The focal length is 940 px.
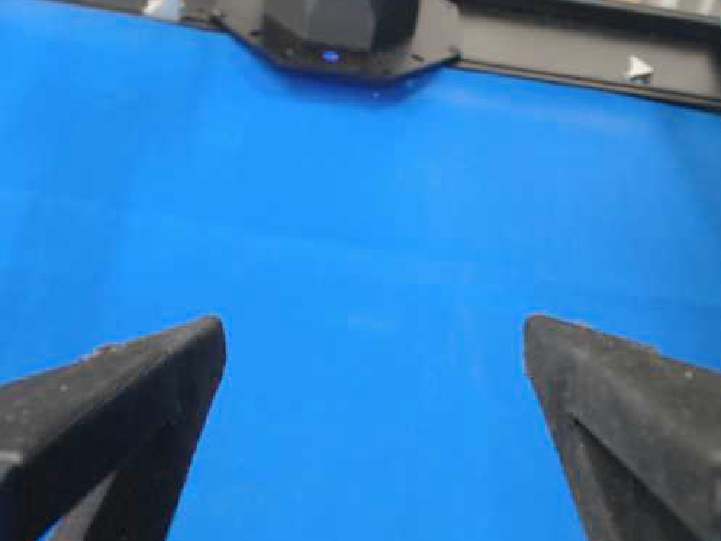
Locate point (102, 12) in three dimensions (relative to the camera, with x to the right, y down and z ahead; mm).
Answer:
(-199, -199, 742)

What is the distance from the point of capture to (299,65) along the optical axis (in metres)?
0.711

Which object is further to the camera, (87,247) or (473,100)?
(473,100)

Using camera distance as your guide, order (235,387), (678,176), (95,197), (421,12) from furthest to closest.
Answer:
(421,12) > (678,176) > (95,197) > (235,387)

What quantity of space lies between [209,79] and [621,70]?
1.158ft

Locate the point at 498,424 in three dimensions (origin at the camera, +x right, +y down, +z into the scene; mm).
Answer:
(75, 83, 507)

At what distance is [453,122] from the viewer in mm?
710

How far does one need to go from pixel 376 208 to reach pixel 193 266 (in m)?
0.136

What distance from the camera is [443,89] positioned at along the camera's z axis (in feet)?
2.429

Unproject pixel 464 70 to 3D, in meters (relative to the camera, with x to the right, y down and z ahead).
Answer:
(0.084, -0.161, 0.763)

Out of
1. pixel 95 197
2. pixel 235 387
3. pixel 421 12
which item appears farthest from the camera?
pixel 421 12

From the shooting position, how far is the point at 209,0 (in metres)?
0.814

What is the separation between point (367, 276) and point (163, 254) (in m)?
0.122

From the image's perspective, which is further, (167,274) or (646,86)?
(646,86)

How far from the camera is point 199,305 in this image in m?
0.529

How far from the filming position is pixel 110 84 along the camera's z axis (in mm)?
673

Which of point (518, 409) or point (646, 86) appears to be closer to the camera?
point (518, 409)

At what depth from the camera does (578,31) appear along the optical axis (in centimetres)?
86.4

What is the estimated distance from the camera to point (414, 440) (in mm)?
488

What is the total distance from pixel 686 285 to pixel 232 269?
0.295m

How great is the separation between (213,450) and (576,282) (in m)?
0.266

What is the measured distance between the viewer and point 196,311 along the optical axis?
524 millimetres

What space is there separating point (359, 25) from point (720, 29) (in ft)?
1.236
